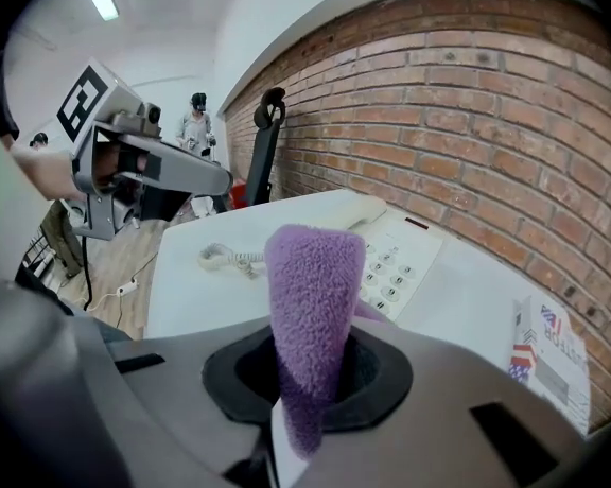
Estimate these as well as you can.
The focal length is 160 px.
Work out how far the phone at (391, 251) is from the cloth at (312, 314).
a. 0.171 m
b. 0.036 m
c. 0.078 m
a. 0.171 m
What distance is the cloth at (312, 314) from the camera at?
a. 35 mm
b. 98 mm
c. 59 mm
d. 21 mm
c. 59 mm
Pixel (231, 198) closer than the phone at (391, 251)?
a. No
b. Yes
a. No
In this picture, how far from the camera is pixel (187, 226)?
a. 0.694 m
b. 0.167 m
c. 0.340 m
c. 0.340 m
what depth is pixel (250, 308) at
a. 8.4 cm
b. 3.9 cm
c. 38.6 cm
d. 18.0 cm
d. 18.0 cm
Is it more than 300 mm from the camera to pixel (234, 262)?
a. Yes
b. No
b. No
